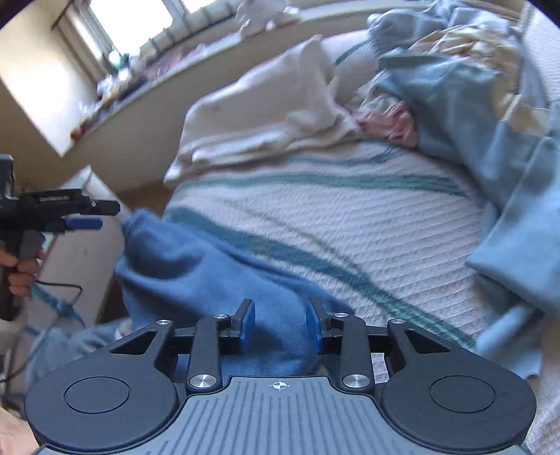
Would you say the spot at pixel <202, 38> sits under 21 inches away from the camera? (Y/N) N
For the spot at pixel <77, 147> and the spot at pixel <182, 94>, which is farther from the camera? the spot at pixel <77, 147>
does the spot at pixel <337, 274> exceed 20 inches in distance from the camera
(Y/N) N
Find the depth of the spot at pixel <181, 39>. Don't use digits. thirty-nine inches
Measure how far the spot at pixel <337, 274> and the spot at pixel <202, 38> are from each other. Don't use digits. fifty-three inches
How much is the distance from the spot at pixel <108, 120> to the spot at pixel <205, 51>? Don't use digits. twenty-one inches
